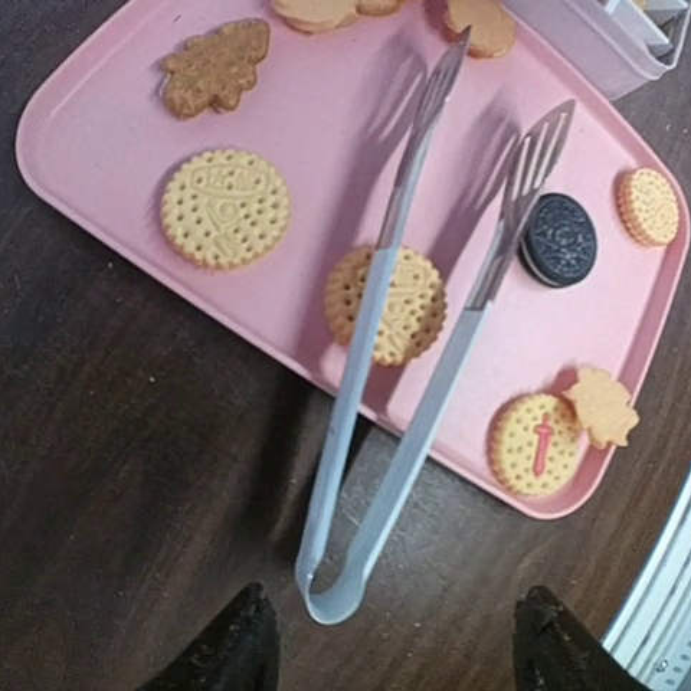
best vertical move in the frame to get away from the golden round: down
In the frame, the golden round relative to the black cookie is on the left.
